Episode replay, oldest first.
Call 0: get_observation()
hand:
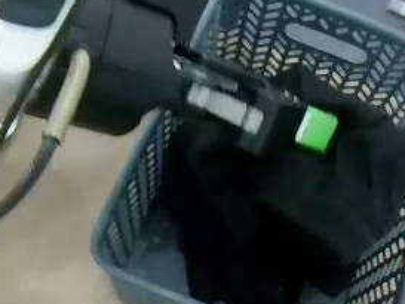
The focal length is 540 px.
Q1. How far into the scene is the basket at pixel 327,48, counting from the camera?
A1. 20.9 inches

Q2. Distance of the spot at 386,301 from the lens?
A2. 14.6 inches

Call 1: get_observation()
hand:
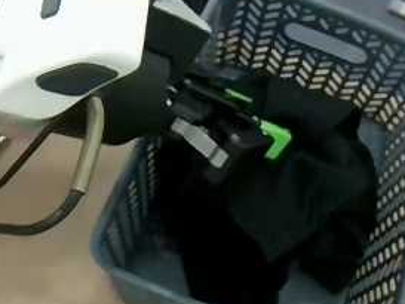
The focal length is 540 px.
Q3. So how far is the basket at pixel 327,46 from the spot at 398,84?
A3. 3.1 inches

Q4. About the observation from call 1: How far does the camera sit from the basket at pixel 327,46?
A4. 20.5 inches

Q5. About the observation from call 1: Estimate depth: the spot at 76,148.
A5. 20.6 inches

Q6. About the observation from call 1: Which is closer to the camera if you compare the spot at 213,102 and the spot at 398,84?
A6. The spot at 213,102

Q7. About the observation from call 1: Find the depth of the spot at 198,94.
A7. 11.8 inches

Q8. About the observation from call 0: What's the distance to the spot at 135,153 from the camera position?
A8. 15.1 inches

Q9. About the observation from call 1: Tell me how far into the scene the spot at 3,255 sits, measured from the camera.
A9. 18.2 inches

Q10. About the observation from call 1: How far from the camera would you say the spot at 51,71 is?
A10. 7.6 inches

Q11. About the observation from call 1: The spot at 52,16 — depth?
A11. 7.7 inches

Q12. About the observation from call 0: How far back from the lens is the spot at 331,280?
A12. 18.1 inches

